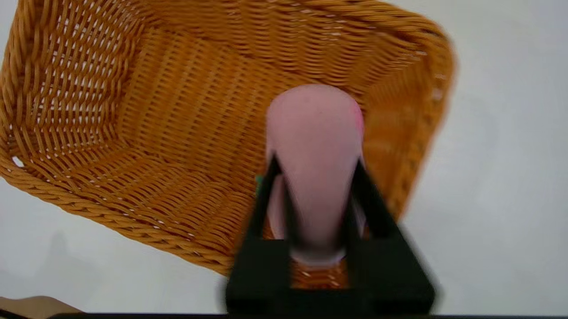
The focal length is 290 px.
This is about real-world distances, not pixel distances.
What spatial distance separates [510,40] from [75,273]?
48.7 centimetres

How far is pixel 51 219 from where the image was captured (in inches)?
12.18

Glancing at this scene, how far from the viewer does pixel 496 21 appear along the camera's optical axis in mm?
255

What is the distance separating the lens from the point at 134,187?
22.8cm

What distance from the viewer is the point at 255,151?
26.1 centimetres

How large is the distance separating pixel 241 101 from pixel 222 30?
0.061m

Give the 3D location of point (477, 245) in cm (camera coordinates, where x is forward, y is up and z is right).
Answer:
(26.0, -7.7, 17.6)

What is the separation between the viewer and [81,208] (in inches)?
7.59

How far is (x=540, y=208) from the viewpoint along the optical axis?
0.253 metres

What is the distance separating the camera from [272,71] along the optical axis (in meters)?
0.260

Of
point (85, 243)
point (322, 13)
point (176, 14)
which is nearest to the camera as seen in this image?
point (322, 13)

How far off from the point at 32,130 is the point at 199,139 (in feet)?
0.397

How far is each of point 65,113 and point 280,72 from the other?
0.591 feet

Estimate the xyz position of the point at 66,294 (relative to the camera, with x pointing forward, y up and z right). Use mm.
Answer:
(306, -143, -235)

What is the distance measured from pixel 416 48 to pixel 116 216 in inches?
8.87

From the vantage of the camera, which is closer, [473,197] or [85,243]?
[473,197]

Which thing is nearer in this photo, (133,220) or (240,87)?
(133,220)

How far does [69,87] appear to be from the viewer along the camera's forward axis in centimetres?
22.4

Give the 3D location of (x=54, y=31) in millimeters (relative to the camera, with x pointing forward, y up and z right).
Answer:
(202, 93, -163)

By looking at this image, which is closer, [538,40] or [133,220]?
[133,220]

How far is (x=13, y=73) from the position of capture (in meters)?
0.191

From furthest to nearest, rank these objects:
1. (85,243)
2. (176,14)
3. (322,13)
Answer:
(85,243)
(176,14)
(322,13)

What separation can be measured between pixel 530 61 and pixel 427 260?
20.1 cm
